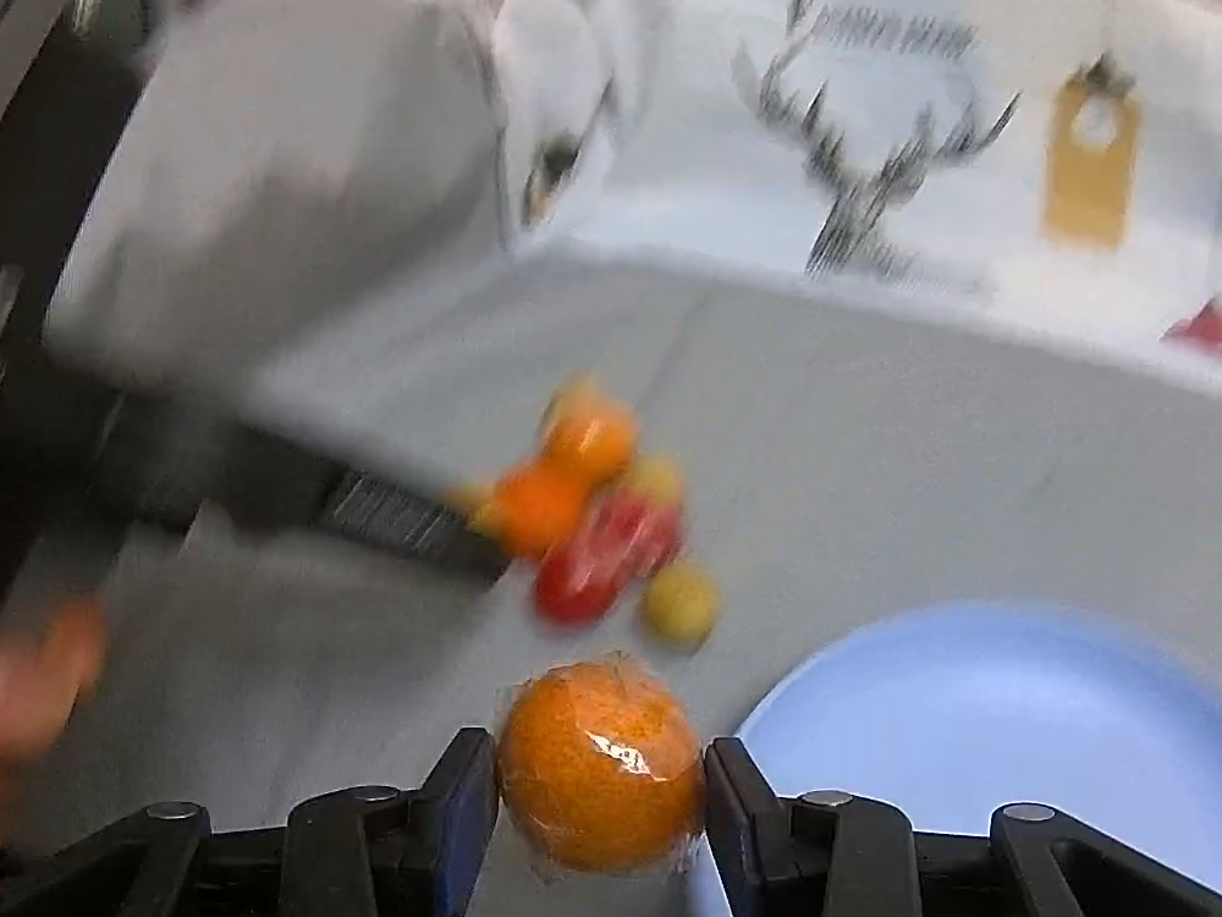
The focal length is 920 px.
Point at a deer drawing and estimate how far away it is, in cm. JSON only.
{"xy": [852, 237], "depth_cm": 57.2}
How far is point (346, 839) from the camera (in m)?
0.086
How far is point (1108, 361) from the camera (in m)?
0.465
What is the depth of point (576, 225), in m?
0.593
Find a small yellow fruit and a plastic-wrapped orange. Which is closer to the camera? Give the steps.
Small yellow fruit: pixel (682, 600), depth: about 30.8 cm
Plastic-wrapped orange: pixel (600, 750), depth: about 12.7 cm
Depths: 12.7 < 30.8
Closer to the camera: plastic-wrapped orange
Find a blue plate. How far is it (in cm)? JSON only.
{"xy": [961, 712], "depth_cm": 28.1}
